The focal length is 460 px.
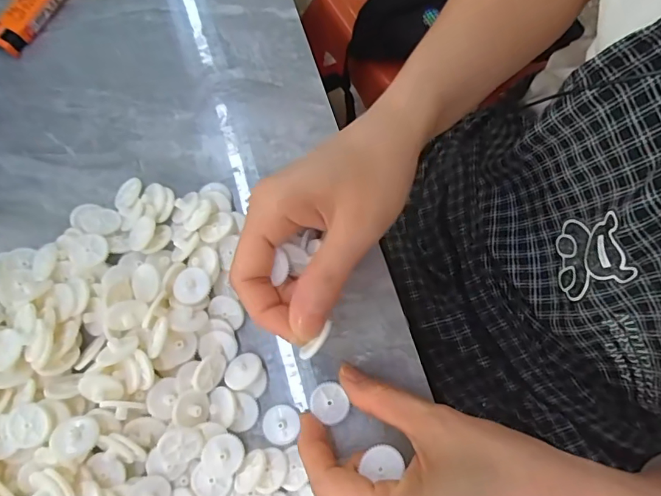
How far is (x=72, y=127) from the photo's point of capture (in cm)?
31.5

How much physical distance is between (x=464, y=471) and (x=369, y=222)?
116mm

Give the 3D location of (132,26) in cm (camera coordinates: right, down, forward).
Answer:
(-14.5, -16.2, 33.7)

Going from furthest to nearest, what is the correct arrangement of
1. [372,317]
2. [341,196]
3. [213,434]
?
[372,317] → [213,434] → [341,196]

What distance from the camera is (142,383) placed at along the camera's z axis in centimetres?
24.5

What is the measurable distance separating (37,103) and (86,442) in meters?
0.233

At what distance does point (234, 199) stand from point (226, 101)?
7.2cm

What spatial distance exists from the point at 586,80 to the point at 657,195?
2.50 inches

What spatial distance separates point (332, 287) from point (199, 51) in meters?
0.211

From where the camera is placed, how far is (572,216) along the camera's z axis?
0.267 metres

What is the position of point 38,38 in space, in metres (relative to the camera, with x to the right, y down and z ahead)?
(-0.210, -0.151, 0.330)

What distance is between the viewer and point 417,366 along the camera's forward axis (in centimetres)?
26.5

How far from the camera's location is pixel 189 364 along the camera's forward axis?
259 mm

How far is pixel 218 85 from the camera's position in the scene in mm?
317

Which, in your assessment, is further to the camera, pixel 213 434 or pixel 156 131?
pixel 156 131

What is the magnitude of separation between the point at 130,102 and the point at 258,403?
0.220 metres

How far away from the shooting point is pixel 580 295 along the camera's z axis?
26.1 centimetres

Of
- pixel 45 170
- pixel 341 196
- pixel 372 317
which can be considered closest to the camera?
pixel 341 196

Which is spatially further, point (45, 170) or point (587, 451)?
point (587, 451)

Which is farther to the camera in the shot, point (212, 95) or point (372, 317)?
point (212, 95)

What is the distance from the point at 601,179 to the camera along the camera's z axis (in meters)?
0.238

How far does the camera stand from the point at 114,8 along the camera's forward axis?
0.339 m

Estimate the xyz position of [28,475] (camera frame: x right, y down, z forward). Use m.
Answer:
(-0.154, 0.116, 0.234)
